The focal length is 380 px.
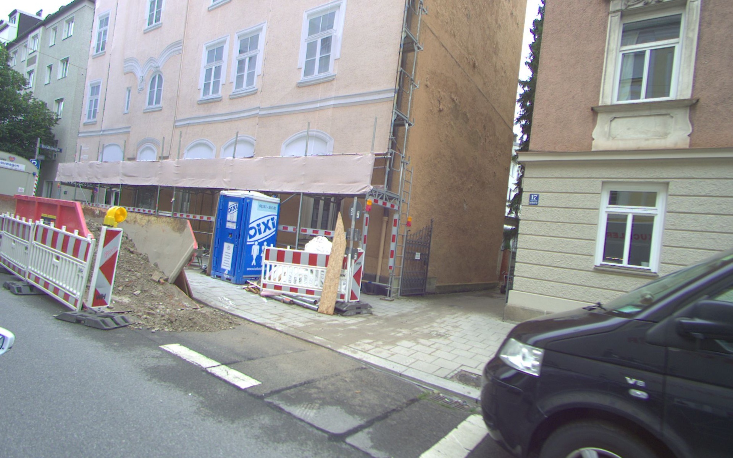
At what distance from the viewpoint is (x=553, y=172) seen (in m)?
8.55

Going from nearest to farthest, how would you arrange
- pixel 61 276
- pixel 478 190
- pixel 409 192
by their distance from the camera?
pixel 61 276
pixel 409 192
pixel 478 190

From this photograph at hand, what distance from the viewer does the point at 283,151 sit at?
37.6 ft

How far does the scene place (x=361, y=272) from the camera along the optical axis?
8048 millimetres

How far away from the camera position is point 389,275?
1048 centimetres

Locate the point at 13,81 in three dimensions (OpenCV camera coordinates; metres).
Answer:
(-22.36, -9.59, 23.74)

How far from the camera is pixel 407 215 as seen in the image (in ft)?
35.1

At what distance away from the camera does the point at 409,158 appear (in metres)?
10.7

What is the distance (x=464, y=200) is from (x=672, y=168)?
7401 mm

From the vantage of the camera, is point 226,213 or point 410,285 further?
point 410,285

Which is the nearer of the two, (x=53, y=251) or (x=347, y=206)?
(x=53, y=251)

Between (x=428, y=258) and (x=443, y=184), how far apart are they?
8.69 ft

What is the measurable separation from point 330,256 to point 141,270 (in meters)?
3.60

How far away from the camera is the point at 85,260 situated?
5127mm

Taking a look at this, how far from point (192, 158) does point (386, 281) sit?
8.97 metres

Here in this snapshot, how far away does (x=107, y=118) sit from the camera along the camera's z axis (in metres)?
18.5

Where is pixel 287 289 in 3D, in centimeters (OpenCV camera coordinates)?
(-177, 105, 824)

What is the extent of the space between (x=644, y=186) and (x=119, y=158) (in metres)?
19.9

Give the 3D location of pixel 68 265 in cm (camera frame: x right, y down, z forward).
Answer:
(-431, 37, 541)

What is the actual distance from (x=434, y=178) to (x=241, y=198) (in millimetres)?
5966

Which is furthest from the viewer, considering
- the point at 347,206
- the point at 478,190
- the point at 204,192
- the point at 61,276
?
the point at 478,190

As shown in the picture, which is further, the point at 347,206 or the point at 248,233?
the point at 347,206

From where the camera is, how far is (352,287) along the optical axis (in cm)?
795
